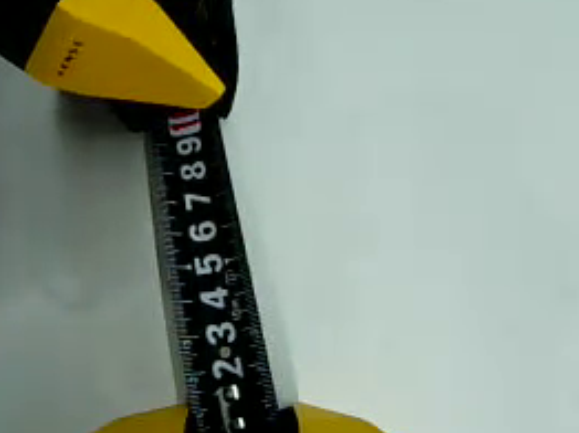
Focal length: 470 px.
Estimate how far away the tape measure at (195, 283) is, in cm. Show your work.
Actual size ≈ 2.3 cm
Opposite edges: (163, 290), (248, 272)
Size in the image = √((248 − 163)² + (290 − 272)²) = 87 px
Depth = focal length × actual size ÷ size in the image = 470 × 2.3 ÷ 87 = 12.4 cm
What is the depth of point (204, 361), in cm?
11.1
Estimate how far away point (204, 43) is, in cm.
13.3
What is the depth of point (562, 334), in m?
0.13
